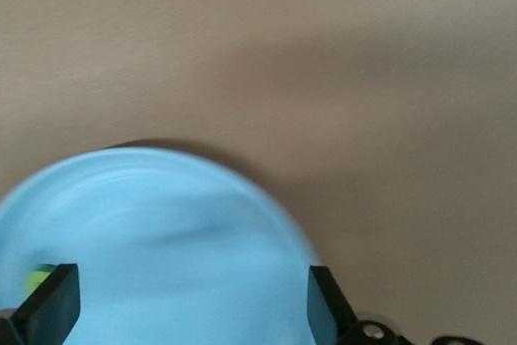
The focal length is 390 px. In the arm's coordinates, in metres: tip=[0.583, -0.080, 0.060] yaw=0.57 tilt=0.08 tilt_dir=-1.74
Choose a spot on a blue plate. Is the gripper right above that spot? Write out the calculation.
Blue plate: pixel (192, 261)
Where the gripper would land: (205, 231)
Offset right in the image ≈ -0.008 m
Offset up in the image ≈ -0.018 m
Image right, in the arm's axes = (cos(yaw), sin(yaw)) = (cos(0.57), sin(0.57)) = (0.842, 0.540)
Image up, in the arm's axes = (-sin(yaw), cos(yaw)) = (-0.540, 0.842)
Move = offset right × image right + offset up × image up = -0.008 × (0.842, 0.540) + (-0.018) × (-0.540, 0.842) = (0.003, -0.019) m
New position = tip + move = (0.583, -0.080) + (0.003, -0.019) = (0.586, -0.099) m
Distance to move = √(0.003² + (-0.019)²) = 0.019 m
Lined up (within 0.02 m)? 0.019 < 0.02, so yes
